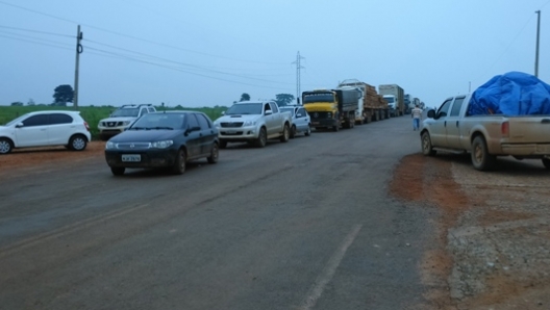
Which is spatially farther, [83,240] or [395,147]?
[395,147]

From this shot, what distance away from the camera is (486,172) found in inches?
480

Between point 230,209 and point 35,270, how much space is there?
3.39m

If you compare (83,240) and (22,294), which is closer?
(22,294)

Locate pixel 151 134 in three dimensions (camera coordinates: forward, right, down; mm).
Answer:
(12713, -2878, -475)

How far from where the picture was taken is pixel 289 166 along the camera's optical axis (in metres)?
14.0

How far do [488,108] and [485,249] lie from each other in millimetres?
7282

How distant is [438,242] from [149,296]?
340 centimetres

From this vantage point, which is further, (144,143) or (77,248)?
(144,143)

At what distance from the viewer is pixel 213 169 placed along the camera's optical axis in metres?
14.0

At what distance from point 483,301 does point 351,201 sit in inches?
175

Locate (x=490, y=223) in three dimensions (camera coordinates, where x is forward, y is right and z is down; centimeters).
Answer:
(718, 287, 91)

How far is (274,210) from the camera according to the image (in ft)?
27.2

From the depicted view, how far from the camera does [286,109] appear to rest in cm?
2743

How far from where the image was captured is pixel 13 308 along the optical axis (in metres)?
4.55

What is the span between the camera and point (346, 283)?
5019 mm

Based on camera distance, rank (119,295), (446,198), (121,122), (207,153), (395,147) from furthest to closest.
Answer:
(121,122), (395,147), (207,153), (446,198), (119,295)

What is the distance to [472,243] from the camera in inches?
246

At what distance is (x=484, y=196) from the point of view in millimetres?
9227

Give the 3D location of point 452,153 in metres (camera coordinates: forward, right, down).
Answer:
(16.85, 5.56, -0.05)

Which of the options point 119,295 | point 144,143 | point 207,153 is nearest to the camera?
point 119,295

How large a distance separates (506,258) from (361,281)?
67.8 inches

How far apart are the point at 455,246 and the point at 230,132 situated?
49.9 ft
